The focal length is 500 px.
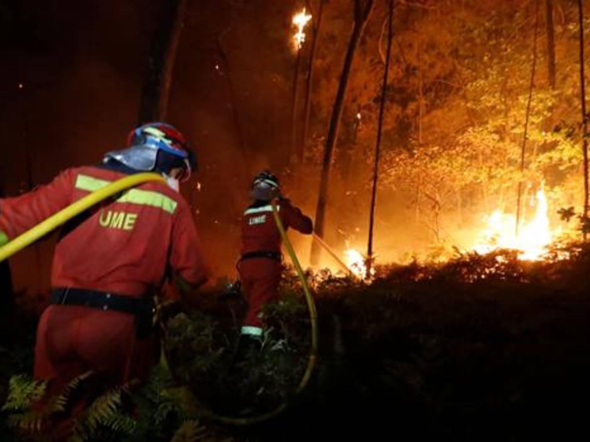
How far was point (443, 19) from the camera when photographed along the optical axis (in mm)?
20906

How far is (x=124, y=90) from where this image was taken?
68.6ft

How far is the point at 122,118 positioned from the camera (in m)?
20.7

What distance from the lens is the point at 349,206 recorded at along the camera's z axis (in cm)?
2787

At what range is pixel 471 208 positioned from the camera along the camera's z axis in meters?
26.2

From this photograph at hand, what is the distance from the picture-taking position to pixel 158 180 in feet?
10.2

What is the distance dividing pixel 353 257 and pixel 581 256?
11169mm

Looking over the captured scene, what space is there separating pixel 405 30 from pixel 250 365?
66.6ft

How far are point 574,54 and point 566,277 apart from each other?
13.5 meters

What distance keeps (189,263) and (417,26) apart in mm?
20797

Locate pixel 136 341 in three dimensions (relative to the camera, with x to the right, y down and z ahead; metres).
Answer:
(-1.00, 0.76, 3.13)

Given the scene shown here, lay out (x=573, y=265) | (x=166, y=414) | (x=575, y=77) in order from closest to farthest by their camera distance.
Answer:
1. (x=166, y=414)
2. (x=573, y=265)
3. (x=575, y=77)

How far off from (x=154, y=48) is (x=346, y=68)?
8.61 meters

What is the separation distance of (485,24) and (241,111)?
12.8 m

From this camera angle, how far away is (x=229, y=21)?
23.8 m

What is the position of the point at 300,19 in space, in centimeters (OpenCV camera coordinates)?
(26, -927, 2305)

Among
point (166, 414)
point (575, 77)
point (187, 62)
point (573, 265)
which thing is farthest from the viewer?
point (187, 62)

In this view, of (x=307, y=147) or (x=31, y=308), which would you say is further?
(x=307, y=147)

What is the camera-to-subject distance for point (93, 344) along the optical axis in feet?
9.42

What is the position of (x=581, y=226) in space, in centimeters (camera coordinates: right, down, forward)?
(432, 8, 760)

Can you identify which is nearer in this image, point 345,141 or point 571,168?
point 571,168

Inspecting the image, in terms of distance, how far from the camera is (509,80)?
57.9 feet

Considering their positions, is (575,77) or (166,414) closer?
(166,414)
